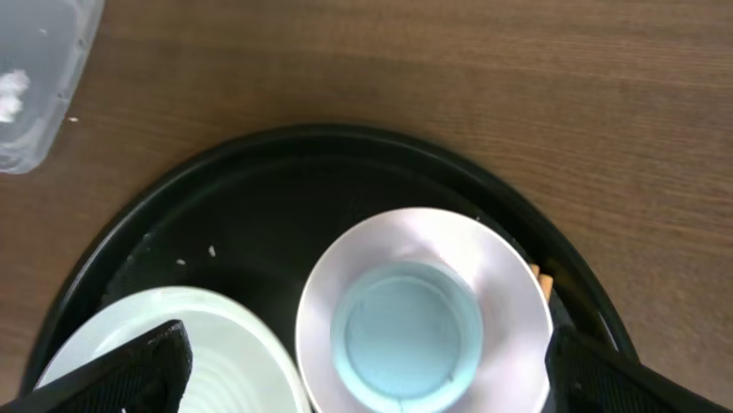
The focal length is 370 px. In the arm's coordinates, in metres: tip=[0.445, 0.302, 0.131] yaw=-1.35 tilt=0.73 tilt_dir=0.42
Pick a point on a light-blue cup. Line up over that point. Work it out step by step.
Light-blue cup: pixel (406, 322)
Spot straight below the gripper: (400, 326)
Error right in the picture ≈ 0.003 m
Error up in the picture ≈ 0.002 m
Picture right, in the arm's axes = (cos(yaw), sin(yaw)) = (cos(-1.35), sin(-1.35)) = (0.219, -0.976)
Picture up, in the arm's axes = (-sin(yaw), cos(yaw)) = (0.976, 0.219)
Move = error right × picture right + error up × picture up = 0.003 × (0.219, -0.976) + 0.002 × (0.976, 0.219) = (0.003, -0.002) m
Target = tip + move = (0.445, 0.302) + (0.003, -0.002) = (0.448, 0.300) m
Distance to move = √(0.003² + (-0.002)²) = 0.004 m
Lined up already (within 0.02 m)? 0.004 < 0.02, so yes
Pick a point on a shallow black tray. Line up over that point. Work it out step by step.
Shallow black tray: pixel (260, 200)
Spot straight below the gripper: (400, 326)
Error right in the picture ≈ -0.096 m
Error up in the picture ≈ 0.082 m
Picture right, in the arm's axes = (cos(yaw), sin(yaw)) = (cos(-1.35), sin(-1.35)) = (0.219, -0.976)
Picture up, in the arm's axes = (-sin(yaw), cos(yaw)) = (0.976, 0.219)
Move = error right × picture right + error up × picture up = -0.096 × (0.219, -0.976) + 0.082 × (0.976, 0.219) = (0.059, 0.112) m
Target = tip + move = (0.445, 0.302) + (0.059, 0.112) = (0.504, 0.414) m
Distance to move = √(0.059² + 0.112²) = 0.127 m
Lined up already (within 0.02 m)? 0.127 ≥ 0.02, so no
